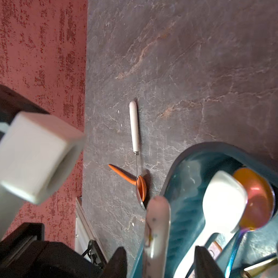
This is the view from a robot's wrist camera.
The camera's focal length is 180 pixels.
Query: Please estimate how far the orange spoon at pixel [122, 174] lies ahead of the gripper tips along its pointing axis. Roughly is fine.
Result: 25 centimeters
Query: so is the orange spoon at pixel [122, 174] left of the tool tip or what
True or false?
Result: True
